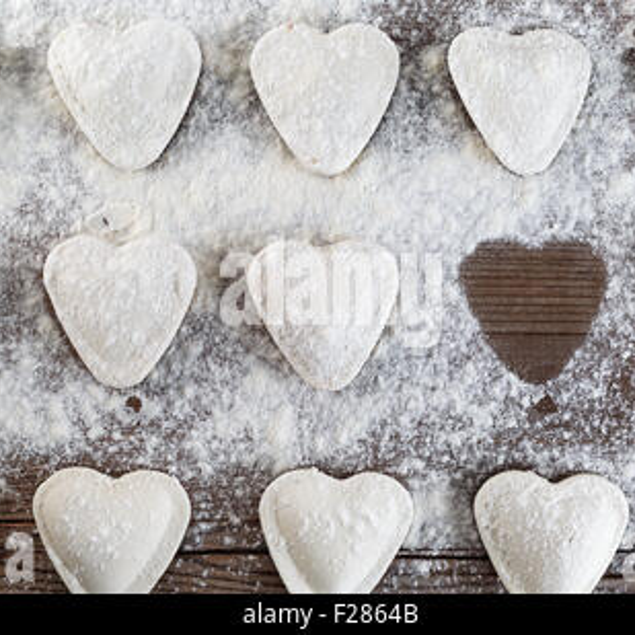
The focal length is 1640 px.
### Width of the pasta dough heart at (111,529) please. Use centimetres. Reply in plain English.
4.7 cm or so.

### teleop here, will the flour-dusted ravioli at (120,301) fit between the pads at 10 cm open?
yes

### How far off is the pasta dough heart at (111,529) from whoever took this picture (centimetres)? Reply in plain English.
Approximately 52.2 cm.

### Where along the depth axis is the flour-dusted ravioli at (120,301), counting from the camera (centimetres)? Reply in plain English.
Maybe 52.7 cm.

